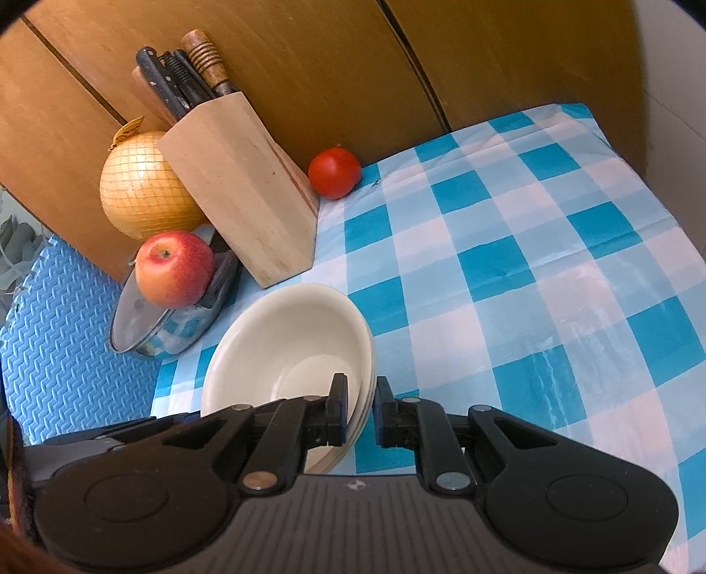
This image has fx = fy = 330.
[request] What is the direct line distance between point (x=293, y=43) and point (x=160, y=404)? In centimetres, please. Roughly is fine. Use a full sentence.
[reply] Measured in 3D, the distance from point (x=293, y=43) to point (x=160, y=404) is 50 centimeters.
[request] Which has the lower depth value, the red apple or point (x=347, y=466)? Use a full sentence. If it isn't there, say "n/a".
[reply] For the red apple versus point (x=347, y=466), closer to the camera is point (x=347, y=466).
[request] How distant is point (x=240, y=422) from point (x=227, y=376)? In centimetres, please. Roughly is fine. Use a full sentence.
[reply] The 3D distance between point (x=227, y=376) and point (x=240, y=422) comes to 11 centimeters.
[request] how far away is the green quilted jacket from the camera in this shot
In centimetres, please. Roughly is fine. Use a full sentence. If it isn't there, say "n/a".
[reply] n/a
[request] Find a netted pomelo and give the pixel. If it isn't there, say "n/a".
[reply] (x=141, y=190)
